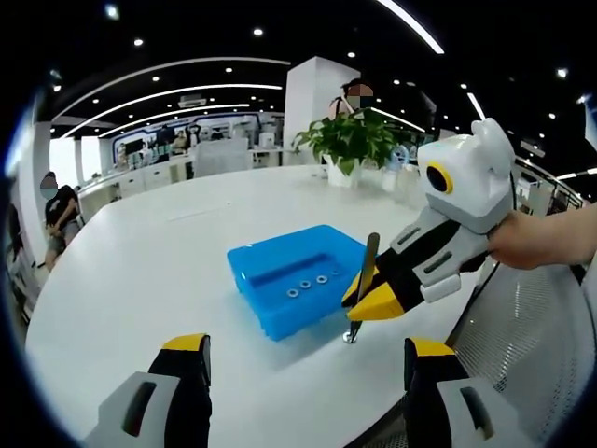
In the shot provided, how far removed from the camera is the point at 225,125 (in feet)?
12.78

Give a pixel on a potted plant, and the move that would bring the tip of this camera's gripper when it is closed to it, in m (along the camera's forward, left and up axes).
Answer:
[350,140], offset (0.475, -0.134, 0.406)

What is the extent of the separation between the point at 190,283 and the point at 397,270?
27.6 cm

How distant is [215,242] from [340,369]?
1.038ft

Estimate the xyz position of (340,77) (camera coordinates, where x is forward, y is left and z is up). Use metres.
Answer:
(2.300, -0.491, 2.679)

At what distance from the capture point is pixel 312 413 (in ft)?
0.41

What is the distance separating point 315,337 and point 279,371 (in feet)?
0.19

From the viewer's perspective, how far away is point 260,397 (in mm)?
135

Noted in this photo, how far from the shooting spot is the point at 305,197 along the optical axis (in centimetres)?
62.1

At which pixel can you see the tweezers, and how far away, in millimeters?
(363,285), 163 millimeters

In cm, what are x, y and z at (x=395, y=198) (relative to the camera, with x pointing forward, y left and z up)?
(65.0, -31.2, 16.2)

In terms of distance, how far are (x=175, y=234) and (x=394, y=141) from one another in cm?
78.5

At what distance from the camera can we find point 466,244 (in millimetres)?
114

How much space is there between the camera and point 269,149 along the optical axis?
2.82m

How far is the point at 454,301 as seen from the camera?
240 mm

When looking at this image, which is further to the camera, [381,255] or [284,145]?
[284,145]

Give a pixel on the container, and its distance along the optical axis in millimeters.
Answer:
(271, 313), 165 millimeters

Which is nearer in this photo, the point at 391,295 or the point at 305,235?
the point at 391,295

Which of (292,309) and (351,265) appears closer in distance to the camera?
(292,309)

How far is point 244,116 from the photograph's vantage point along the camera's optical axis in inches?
156.40
